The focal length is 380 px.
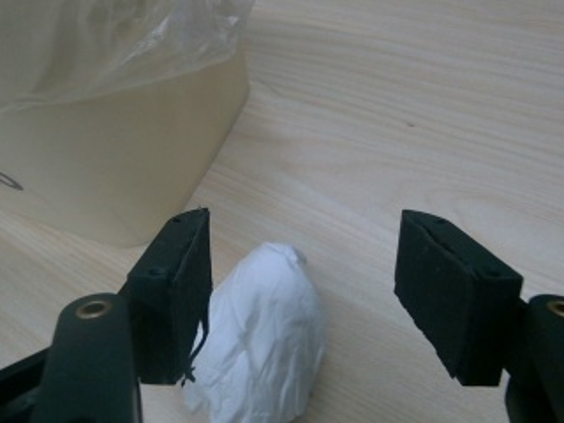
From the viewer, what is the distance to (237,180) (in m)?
0.208

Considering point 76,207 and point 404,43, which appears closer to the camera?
point 76,207

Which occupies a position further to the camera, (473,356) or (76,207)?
(76,207)

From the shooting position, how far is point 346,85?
240 mm

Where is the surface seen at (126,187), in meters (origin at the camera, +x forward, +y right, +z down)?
(0.160, -0.066, -0.010)

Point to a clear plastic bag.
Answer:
(76, 43)

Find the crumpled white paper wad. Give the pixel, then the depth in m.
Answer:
(263, 341), 0.128 m

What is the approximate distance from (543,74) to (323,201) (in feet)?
0.516

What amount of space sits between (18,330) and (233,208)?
11.6cm

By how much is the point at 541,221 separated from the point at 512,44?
0.432 ft

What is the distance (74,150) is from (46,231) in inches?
3.70

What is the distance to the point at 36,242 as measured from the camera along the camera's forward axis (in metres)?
0.199

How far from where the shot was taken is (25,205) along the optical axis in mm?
183

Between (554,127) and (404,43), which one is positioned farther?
(404,43)

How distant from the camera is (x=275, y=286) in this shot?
0.136 meters

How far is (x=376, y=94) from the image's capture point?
9.21 inches

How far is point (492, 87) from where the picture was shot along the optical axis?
0.228 m

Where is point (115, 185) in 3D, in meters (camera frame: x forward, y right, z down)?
(0.156, -0.069, -0.011)

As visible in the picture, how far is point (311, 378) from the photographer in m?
0.141
